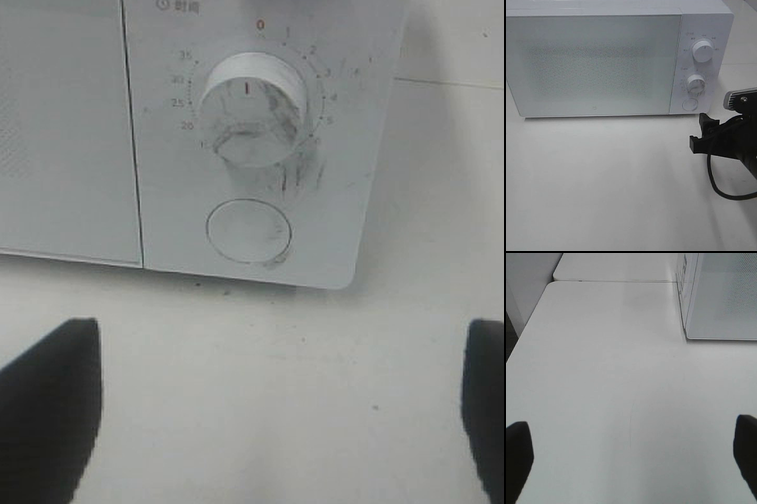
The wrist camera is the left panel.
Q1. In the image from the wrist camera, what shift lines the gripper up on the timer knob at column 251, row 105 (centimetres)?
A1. The move is 0.9 centimetres to the left and 2.5 centimetres up.

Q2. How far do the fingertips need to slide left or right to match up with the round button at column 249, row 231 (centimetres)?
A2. My estimate is 1.2 centimetres to the left.

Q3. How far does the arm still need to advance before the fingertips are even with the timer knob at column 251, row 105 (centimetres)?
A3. 10.8 centimetres from the fingertips.

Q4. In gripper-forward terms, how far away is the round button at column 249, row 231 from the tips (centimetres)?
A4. 14.4 centimetres along the approach axis.

